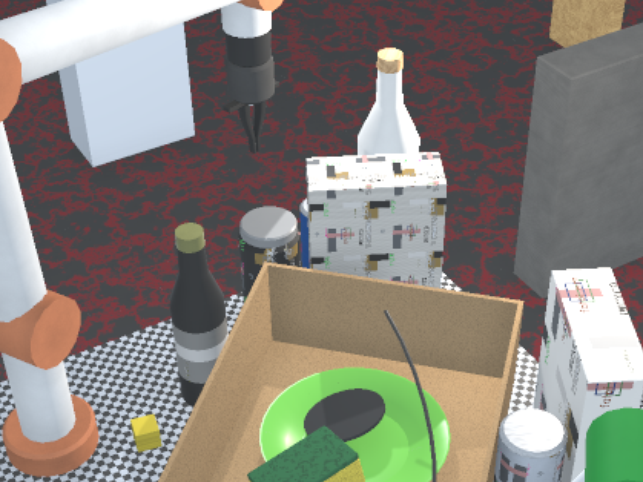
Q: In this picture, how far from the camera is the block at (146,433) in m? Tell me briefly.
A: About 1.29 metres.
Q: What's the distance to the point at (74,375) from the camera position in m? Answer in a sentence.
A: It's roughly 1.40 metres from the lens.
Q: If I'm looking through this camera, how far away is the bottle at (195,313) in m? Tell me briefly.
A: Estimated at 1.27 metres.
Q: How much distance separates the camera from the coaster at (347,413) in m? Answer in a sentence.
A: It's 1.30 metres away.
